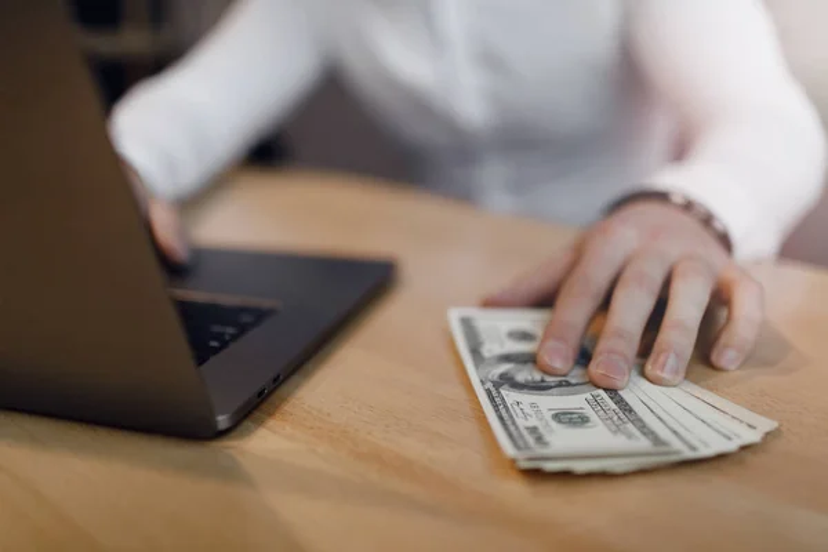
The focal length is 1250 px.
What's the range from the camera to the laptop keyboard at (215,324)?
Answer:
642 mm
